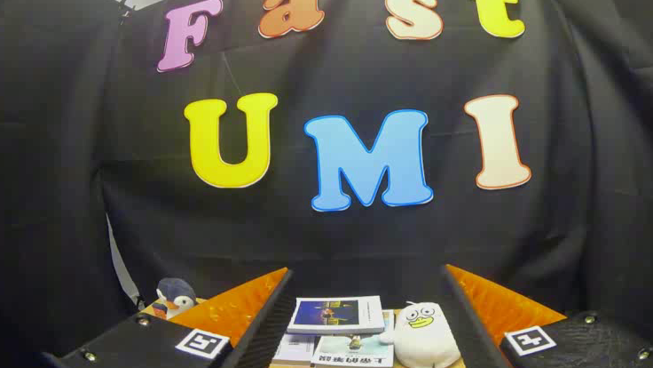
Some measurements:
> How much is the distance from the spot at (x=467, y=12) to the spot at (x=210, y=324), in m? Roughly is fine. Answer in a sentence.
The segment joining the spot at (x=467, y=12) and the spot at (x=210, y=324) has a length of 1.02 m.
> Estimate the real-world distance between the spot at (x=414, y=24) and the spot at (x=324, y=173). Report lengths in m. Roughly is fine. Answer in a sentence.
The spot at (x=414, y=24) and the spot at (x=324, y=173) sit about 0.59 m from each other.
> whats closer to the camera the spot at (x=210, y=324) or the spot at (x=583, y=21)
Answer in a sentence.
In the depth comparison of the spot at (x=210, y=324) and the spot at (x=583, y=21), the closer one is the spot at (x=210, y=324).
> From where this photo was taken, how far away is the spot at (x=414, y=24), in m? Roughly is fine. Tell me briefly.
The depth of the spot at (x=414, y=24) is 0.73 m.
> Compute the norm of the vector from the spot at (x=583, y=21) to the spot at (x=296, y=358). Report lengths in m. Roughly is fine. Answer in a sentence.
In the real scene, the spot at (x=583, y=21) and the spot at (x=296, y=358) are separated by 1.35 m, point to point.
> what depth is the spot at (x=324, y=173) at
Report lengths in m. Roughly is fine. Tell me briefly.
The scene depth at the spot at (x=324, y=173) is 0.82 m.
